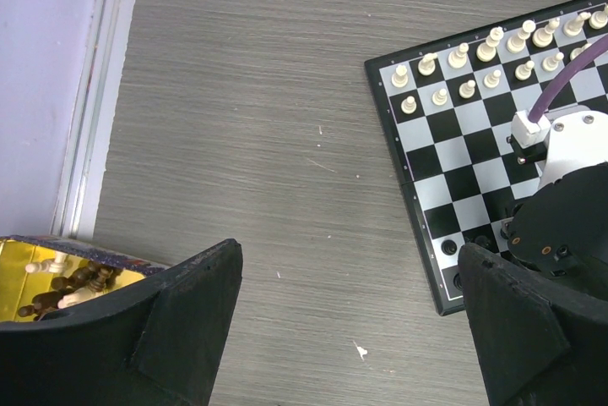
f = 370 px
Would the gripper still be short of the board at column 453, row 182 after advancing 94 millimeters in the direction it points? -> Yes.
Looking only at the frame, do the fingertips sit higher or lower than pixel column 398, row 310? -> The fingertips are higher in the frame.
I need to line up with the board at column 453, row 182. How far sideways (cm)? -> It comes to 10.6 centimeters to the right.
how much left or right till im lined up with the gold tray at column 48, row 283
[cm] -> I'd say 33.3 centimeters to the left.
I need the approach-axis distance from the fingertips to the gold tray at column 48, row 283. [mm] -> 106 millimeters from the fingertips.
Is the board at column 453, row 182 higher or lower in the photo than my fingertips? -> The board at column 453, row 182 is higher in the photo.
